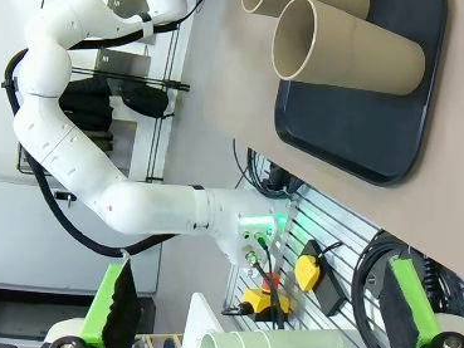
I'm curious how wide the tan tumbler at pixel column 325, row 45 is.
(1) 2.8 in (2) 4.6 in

1

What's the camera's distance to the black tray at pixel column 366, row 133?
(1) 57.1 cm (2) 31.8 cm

1

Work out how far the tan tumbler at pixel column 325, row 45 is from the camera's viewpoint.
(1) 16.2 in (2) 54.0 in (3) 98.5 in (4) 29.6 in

1

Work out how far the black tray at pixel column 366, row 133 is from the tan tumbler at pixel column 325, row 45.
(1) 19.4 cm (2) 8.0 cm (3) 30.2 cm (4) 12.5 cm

1

